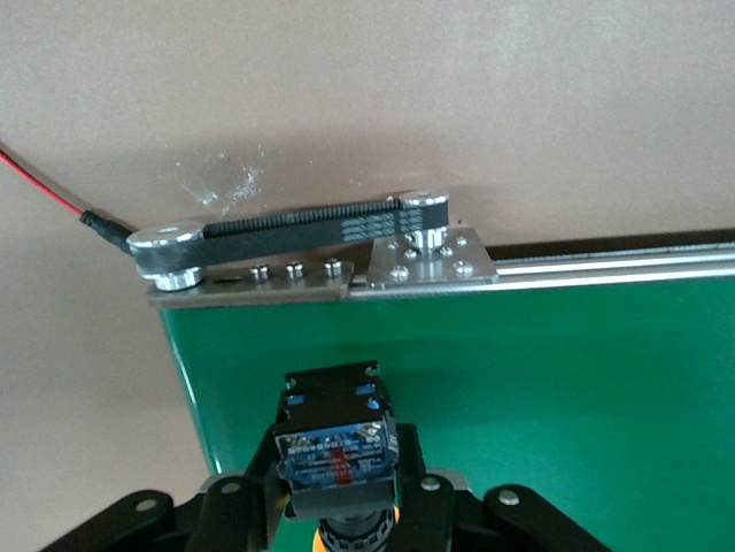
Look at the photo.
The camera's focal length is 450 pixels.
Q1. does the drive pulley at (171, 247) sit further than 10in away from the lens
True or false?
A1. false

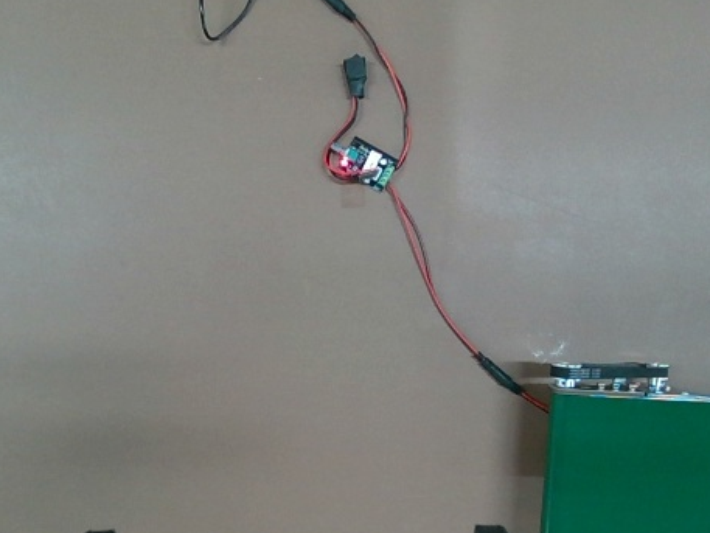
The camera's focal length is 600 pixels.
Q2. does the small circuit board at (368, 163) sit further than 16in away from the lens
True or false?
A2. true

